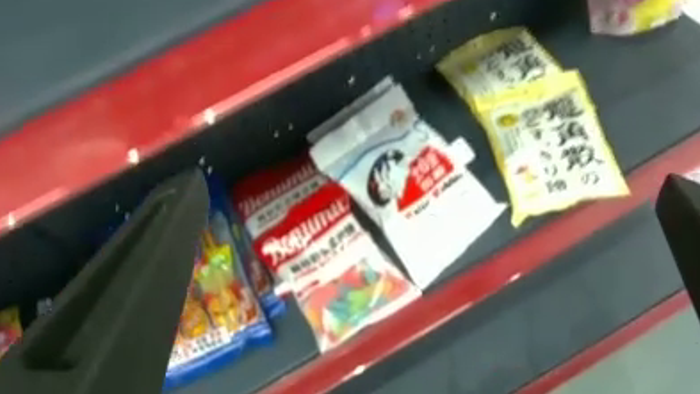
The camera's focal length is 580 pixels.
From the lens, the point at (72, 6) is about 35.7 cm away.
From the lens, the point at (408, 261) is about 65.9 cm away.
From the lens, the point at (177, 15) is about 32.1 cm away.
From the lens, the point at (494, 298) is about 101.9 cm away.
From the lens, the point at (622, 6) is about 75.1 cm away.
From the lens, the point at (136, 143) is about 31.9 cm away.
